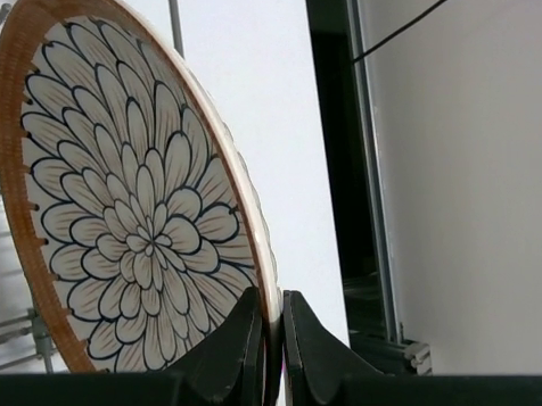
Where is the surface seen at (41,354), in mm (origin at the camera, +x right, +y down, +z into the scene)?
(-168, 111, 321)

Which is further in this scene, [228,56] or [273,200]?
[273,200]

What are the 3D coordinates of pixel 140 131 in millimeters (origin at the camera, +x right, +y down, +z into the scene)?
(-52, -28, 181)

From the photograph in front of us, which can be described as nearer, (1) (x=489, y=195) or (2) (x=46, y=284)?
(2) (x=46, y=284)

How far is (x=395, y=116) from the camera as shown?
2.351 ft

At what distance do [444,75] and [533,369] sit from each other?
0.453 meters

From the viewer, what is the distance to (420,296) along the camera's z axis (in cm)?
74.1

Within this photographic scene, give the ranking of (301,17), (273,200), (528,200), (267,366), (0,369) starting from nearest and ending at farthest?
(267,366)
(0,369)
(273,200)
(301,17)
(528,200)

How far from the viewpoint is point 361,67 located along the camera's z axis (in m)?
0.728

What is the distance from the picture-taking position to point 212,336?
9.9 centimetres

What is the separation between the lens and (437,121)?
672mm

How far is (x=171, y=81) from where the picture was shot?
6.23 inches

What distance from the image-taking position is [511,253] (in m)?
0.632

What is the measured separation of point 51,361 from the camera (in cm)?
32.6

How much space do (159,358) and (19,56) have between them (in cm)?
14.7

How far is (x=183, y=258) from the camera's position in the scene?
0.185 meters

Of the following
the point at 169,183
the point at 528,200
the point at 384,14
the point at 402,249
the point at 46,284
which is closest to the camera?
the point at 169,183

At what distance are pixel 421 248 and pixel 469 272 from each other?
0.083m

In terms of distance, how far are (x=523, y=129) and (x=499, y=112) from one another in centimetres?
3.9

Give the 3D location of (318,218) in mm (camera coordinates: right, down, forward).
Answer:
(59, 20, 558)

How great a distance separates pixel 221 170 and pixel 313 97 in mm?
420

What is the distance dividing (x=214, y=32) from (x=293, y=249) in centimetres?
24.9

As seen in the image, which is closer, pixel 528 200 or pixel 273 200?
pixel 273 200
